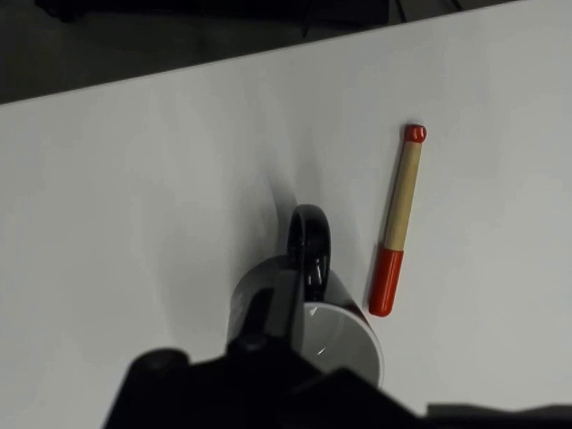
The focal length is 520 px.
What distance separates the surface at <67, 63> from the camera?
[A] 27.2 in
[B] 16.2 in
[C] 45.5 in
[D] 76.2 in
C
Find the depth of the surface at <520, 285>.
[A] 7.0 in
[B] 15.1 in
B
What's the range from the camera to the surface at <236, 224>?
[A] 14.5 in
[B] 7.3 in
A
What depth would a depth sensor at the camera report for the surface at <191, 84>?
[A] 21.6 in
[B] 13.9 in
B
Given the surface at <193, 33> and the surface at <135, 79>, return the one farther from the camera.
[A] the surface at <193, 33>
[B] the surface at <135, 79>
A
